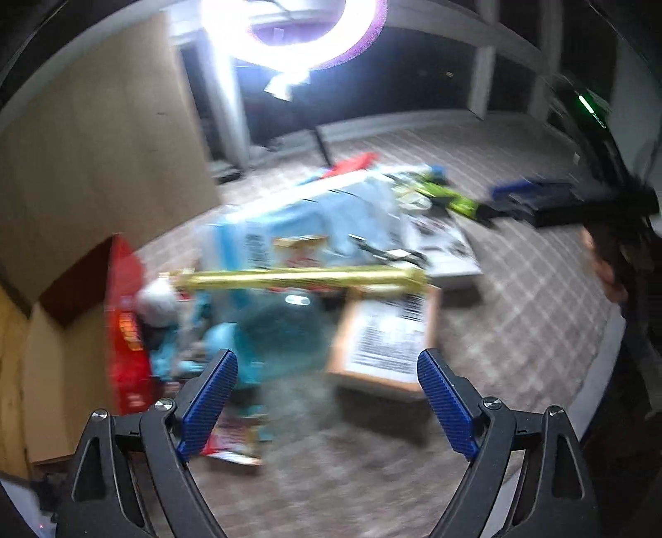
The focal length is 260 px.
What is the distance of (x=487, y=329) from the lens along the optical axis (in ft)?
0.84

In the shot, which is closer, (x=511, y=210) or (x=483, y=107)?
(x=511, y=210)

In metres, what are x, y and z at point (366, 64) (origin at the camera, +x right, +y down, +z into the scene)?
(0.102, -0.563, 0.481)

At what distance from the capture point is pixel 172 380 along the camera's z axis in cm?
23.2

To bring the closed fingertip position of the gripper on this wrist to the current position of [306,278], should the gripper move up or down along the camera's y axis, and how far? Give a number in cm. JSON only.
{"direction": "up", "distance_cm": 3.6}

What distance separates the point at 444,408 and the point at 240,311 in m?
0.22

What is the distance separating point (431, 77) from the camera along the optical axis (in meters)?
0.57

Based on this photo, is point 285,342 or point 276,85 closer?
point 285,342

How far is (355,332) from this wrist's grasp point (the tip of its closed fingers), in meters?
0.09

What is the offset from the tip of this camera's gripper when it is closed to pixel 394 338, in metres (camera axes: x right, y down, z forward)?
(0.059, 0.017, 0.082)

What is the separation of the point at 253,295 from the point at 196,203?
0.27 meters

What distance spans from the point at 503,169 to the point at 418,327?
1.822 ft

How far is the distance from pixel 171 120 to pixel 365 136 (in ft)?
1.54

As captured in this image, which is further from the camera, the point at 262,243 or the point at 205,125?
the point at 205,125

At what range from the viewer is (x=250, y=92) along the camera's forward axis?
1.321 feet

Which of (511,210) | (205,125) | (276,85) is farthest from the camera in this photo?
(205,125)

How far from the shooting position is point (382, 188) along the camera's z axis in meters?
0.29

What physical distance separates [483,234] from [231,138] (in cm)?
50.6

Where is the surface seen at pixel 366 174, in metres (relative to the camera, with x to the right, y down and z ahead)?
(0.049, -0.130, 0.293)

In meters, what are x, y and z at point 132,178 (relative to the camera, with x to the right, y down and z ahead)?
(-0.330, -0.171, 0.309)

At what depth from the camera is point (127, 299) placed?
258 mm

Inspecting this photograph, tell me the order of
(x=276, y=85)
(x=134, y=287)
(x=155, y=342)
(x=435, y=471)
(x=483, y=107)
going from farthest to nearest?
(x=483, y=107), (x=276, y=85), (x=134, y=287), (x=155, y=342), (x=435, y=471)

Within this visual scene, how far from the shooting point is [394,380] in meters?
0.19

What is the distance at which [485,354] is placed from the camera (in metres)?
0.24

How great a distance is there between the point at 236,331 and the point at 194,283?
7.5 centimetres

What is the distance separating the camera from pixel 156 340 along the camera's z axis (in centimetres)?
26.0

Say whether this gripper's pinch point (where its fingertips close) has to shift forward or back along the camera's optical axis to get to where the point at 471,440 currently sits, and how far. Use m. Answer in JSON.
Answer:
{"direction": "back", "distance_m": 0.074}
